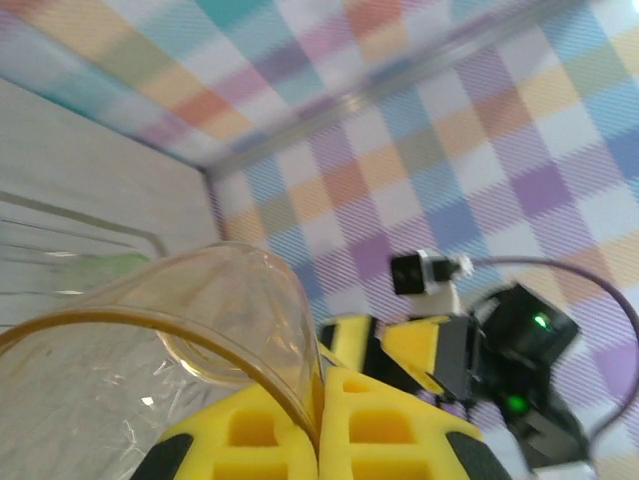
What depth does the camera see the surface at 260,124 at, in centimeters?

86.4

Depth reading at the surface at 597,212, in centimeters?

72.5

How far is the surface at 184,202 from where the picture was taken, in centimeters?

79.7

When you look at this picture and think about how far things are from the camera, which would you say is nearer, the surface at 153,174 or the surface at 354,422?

surface at 354,422

